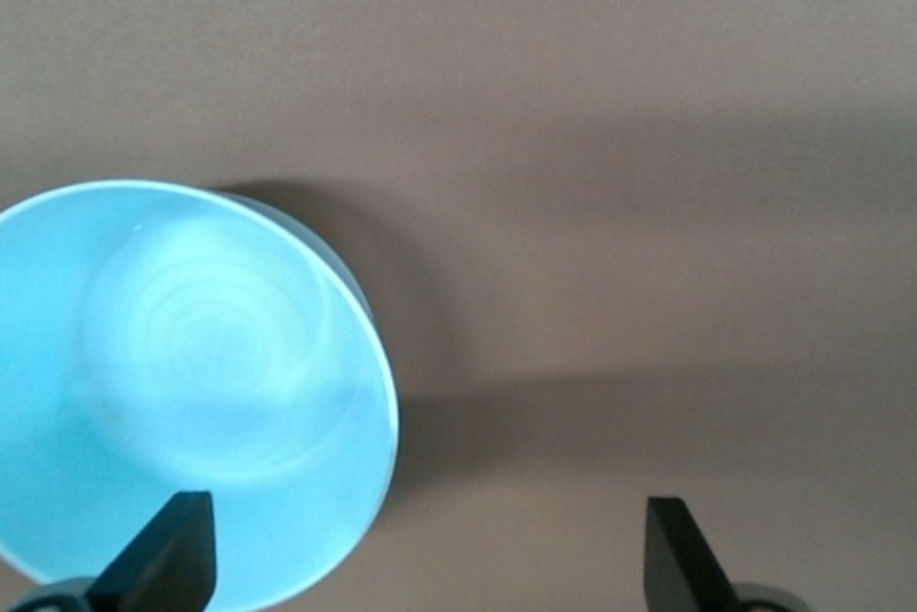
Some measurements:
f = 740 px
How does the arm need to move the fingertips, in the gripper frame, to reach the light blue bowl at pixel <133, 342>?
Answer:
left: 3.7 inches / up: 0.9 inches / forward: 2.3 inches
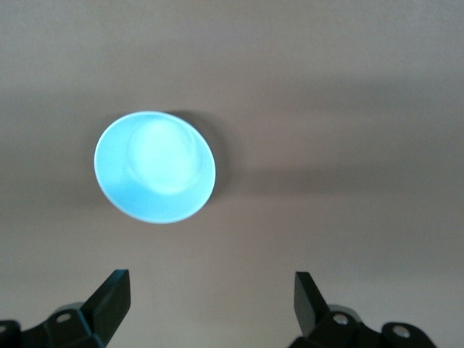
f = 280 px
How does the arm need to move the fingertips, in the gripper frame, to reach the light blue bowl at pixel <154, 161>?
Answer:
left: 3.1 inches / up: 2.2 inches / forward: 6.5 inches
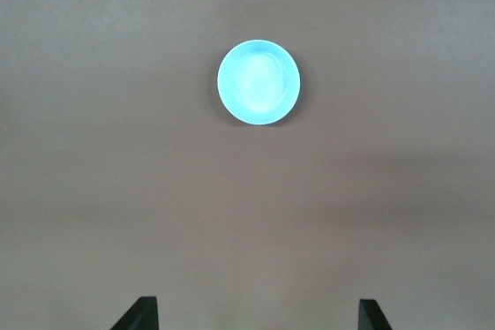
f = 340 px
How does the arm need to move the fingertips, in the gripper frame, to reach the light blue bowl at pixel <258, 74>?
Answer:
left: 1.1 inches / up: 7.2 inches / forward: 15.5 inches
